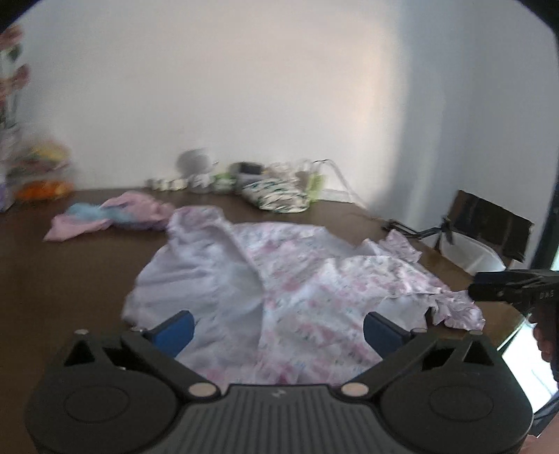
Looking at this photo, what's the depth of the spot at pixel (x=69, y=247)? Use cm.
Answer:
Roughly 34.2 cm.
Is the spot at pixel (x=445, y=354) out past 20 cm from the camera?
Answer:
no
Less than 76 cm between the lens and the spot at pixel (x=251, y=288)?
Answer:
yes
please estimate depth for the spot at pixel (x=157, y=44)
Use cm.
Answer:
Looks like 54.5 cm.
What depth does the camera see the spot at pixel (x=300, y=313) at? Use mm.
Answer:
Depth: 305 mm.
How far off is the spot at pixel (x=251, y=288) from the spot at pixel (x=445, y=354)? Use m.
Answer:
About 0.270 m.
